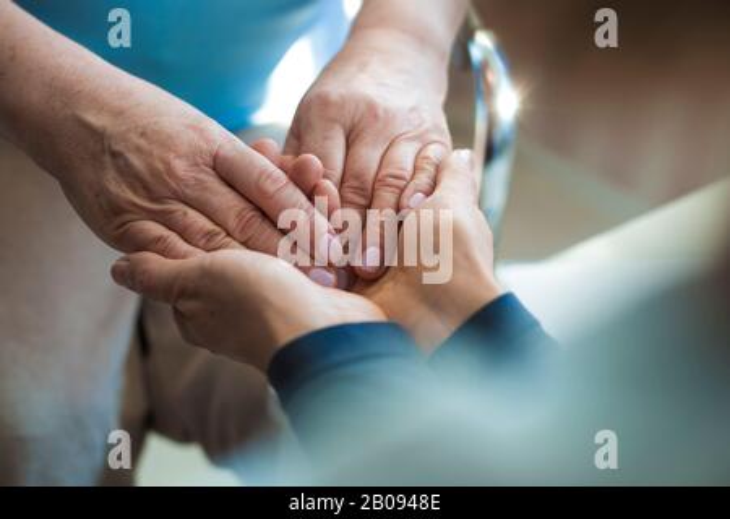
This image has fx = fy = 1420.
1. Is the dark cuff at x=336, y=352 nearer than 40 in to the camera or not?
yes
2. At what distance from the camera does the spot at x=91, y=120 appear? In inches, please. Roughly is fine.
36 in
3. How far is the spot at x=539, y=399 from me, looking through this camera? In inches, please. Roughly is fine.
32 in
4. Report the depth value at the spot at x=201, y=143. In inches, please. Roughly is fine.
36 in
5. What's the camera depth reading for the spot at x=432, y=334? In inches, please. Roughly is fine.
34 in
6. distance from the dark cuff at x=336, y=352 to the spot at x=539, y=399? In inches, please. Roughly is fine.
5 in
